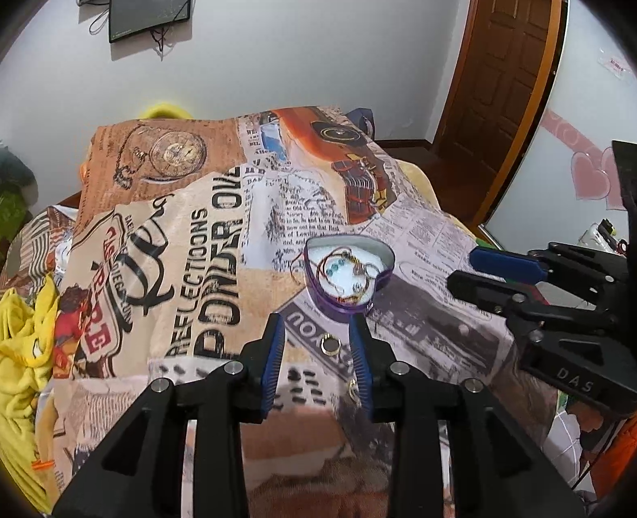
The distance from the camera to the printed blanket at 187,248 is 274 mm.
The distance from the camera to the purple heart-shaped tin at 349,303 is 233 mm.
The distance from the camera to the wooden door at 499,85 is 1077 mm.
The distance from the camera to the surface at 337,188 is 378 mm.
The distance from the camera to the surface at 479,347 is 214 mm.
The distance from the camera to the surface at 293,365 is 201 mm.
